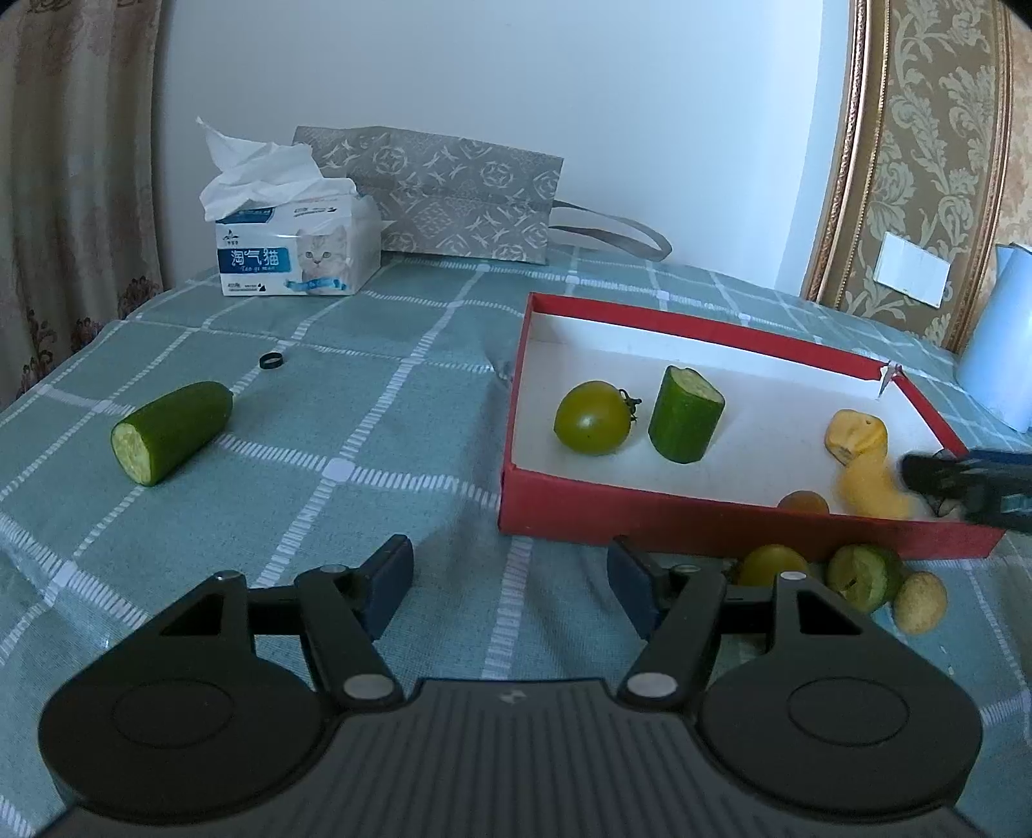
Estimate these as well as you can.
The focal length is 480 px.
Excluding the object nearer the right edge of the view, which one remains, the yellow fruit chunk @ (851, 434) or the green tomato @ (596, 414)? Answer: the green tomato
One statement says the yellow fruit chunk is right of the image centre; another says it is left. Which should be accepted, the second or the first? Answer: the first
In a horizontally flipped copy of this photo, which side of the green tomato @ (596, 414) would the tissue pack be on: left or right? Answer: right
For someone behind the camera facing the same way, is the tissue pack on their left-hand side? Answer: yes
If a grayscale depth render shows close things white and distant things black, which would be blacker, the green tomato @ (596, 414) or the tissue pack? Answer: the tissue pack
